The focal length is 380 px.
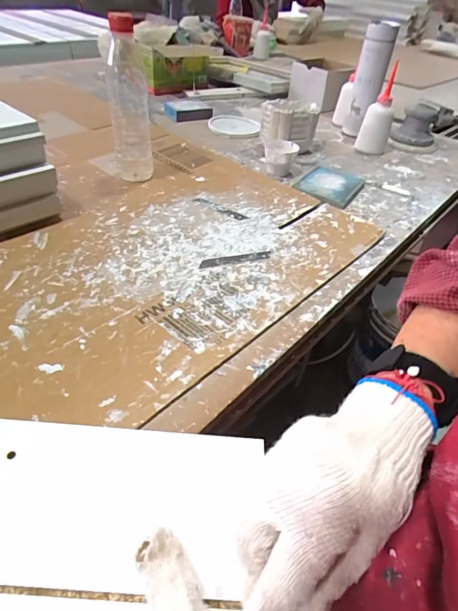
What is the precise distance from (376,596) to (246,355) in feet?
0.69

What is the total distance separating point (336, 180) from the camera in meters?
0.68

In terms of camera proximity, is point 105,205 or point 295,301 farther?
point 105,205

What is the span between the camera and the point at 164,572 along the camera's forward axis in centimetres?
21.7

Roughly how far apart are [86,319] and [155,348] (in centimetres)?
8.4

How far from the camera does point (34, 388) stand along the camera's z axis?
33.0 centimetres

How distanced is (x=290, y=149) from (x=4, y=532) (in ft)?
2.21

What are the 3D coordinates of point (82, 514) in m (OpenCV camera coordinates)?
(-0.098, 0.139, 0.254)

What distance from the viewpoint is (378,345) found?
3.747ft

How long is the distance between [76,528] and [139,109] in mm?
560

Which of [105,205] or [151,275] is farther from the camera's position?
[105,205]

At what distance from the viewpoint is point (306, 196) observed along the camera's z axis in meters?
0.64

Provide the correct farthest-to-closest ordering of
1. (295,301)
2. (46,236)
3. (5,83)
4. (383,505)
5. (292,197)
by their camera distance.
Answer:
(5,83), (292,197), (46,236), (295,301), (383,505)

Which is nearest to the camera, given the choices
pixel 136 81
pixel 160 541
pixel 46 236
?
pixel 160 541

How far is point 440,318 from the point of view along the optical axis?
0.28 meters

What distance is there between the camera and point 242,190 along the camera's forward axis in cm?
63.9

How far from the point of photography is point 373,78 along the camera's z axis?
82.2cm

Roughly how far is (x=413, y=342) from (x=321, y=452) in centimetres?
11.8

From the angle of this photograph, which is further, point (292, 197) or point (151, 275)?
point (292, 197)

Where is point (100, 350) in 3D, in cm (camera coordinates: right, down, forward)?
(-12.4, 4.3, 36.9)

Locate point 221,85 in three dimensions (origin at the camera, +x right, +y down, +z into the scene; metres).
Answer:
(-0.023, -0.640, 1.109)

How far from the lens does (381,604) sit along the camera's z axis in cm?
22.6

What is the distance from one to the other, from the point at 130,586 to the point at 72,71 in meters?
1.26
